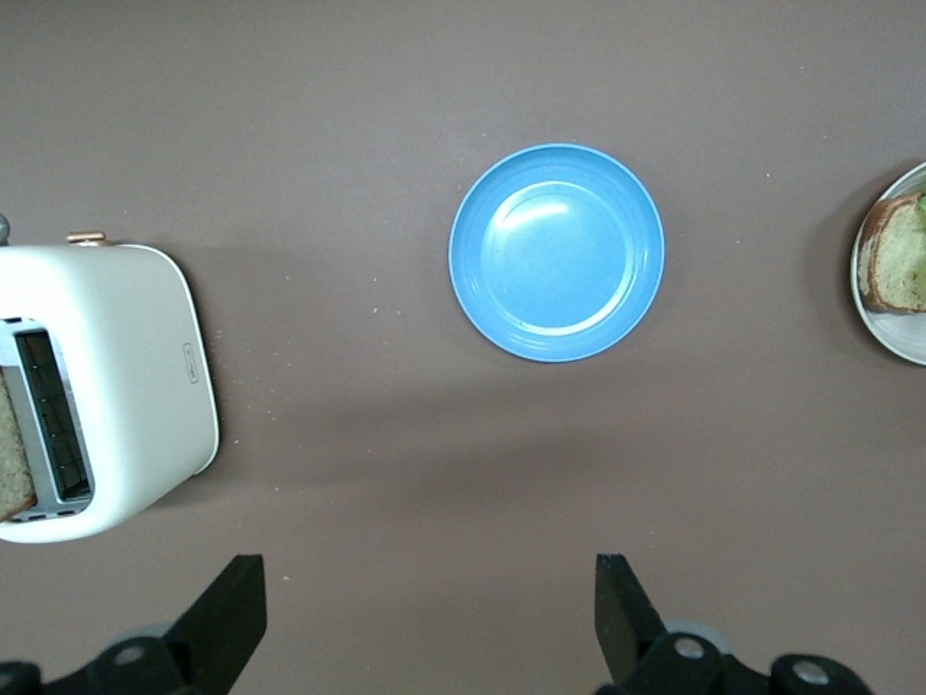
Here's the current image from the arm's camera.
> From the camera's view, to reach the toast slice near (891, 245), which way must the blue plate near (557, 245) travel horizontally?
Right.
> Please say whether the toaster near (104, 365) appears left or right of the toast slice near (891, 245) in the photo.
Left.
> Is the width of the blue plate near (557, 245) too great for fingers that open to 0.43 m?
Nope.
> In the image, does the toaster near (104, 365) appear up or down from the blue plate near (557, 245)?
Down.
> Determine whether the toaster near (104, 365) is down or up from the toast slice near (891, 245) in the image.
Down.
